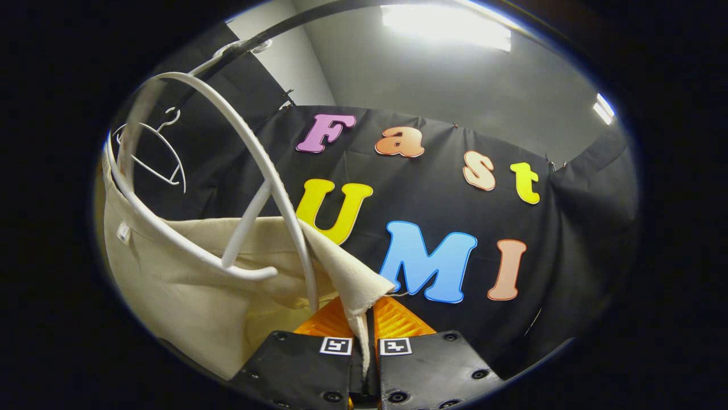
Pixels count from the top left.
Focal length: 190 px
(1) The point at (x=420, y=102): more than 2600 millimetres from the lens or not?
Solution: no
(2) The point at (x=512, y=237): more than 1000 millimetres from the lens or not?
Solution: no
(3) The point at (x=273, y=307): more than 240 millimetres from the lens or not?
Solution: no
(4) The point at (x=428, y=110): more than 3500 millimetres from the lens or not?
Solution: no
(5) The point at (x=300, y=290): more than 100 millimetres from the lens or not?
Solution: yes
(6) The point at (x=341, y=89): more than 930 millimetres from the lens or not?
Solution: yes
